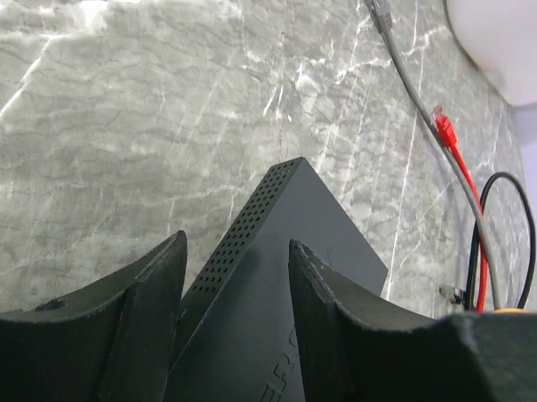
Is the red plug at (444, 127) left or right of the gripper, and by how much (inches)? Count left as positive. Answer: -7.9
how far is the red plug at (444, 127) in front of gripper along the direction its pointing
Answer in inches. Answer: 8.1
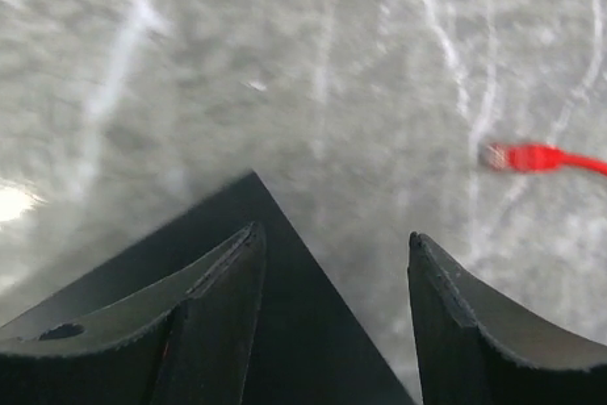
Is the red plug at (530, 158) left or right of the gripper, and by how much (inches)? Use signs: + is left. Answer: -3.3
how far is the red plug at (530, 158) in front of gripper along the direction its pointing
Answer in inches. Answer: 2.9
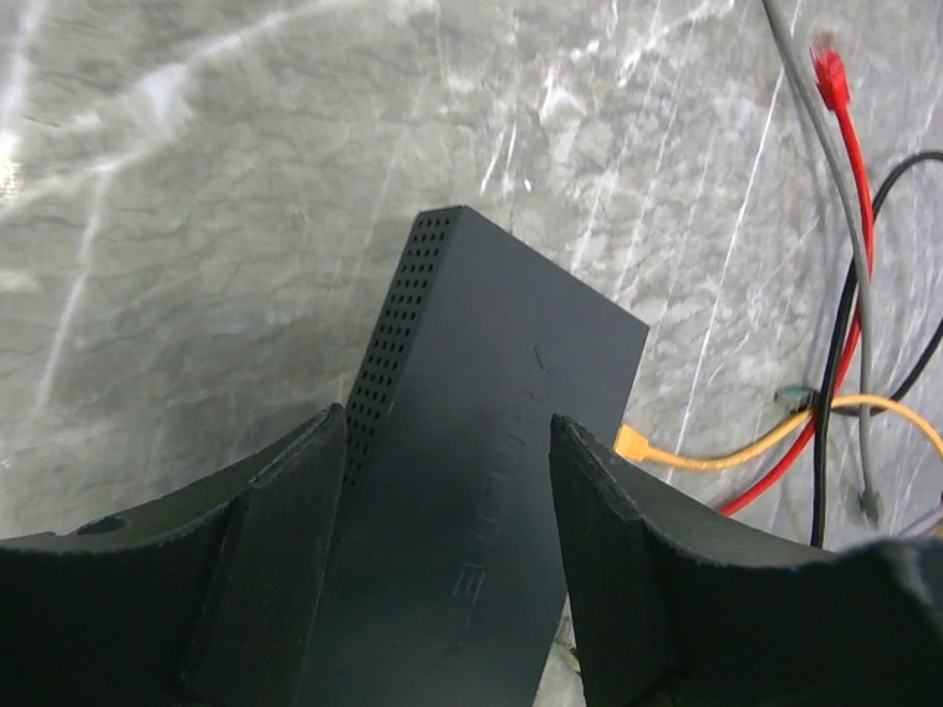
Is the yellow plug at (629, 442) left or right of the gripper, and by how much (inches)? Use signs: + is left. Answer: -2.8
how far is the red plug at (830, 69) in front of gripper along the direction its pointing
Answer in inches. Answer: 9.9
